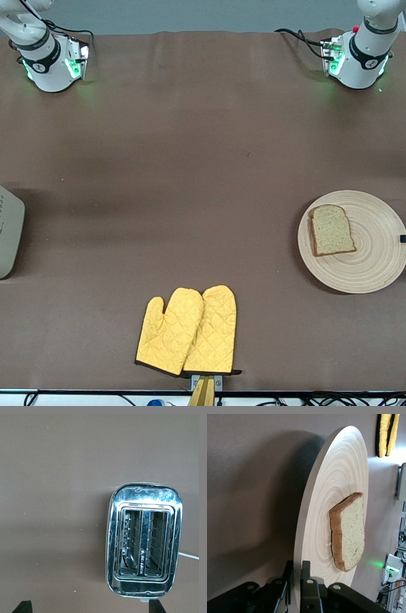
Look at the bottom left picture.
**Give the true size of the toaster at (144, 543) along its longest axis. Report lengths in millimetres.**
Somewhere around 246 mm.

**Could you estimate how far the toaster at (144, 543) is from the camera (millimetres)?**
That's 419 mm.

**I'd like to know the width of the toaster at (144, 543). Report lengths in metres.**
0.156 m or so.

